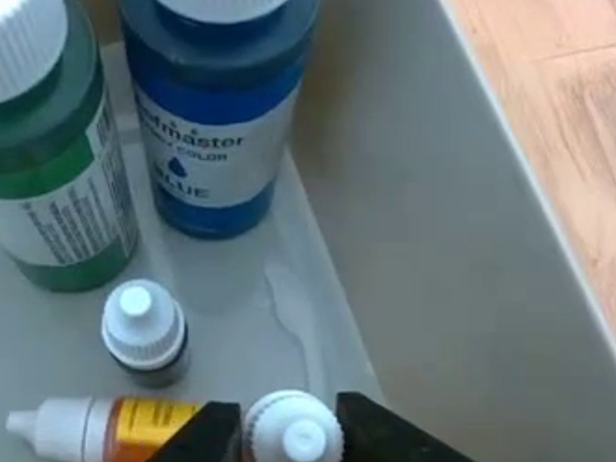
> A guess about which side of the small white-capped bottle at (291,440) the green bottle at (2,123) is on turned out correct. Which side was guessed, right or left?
Left.
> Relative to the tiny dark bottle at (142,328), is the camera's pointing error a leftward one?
No.
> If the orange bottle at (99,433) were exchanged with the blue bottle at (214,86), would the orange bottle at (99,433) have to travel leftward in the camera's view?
No.
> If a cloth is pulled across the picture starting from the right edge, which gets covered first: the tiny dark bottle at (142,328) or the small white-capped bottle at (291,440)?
The small white-capped bottle.
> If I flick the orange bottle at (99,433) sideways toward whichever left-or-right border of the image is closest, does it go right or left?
Left.
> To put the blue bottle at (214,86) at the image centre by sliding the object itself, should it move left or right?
Right.
